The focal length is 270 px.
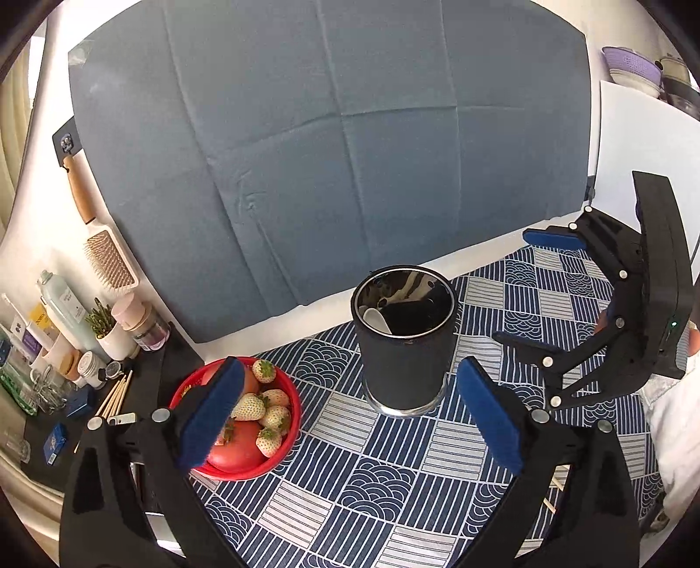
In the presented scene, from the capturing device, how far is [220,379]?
0.293ft

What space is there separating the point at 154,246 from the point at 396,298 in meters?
0.368

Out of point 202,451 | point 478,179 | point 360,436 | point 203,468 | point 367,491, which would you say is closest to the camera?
point 202,451

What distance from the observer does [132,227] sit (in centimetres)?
30.6

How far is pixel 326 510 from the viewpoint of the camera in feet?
0.754

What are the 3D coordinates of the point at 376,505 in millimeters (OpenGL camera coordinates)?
(31, -250, -229)

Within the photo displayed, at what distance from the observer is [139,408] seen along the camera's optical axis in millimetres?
284

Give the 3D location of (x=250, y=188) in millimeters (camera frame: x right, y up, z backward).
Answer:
(-139, 135, -345)

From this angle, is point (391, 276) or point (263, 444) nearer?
point (263, 444)

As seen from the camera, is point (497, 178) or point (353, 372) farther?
point (497, 178)

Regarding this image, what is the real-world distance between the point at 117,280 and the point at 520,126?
31.78 inches

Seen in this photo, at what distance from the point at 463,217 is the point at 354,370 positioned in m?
0.360

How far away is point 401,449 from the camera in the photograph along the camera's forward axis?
0.919 ft

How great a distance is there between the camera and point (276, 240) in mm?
406

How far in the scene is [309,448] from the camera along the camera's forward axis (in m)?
0.295

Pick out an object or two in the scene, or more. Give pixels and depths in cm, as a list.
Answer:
- utensil holder (405, 341): 22.1 cm
- white spoon (375, 317): 30.6 cm
- blue patterned tablecloth (394, 472): 25.8 cm

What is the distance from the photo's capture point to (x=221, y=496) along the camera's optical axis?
24.3 centimetres

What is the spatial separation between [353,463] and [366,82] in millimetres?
502
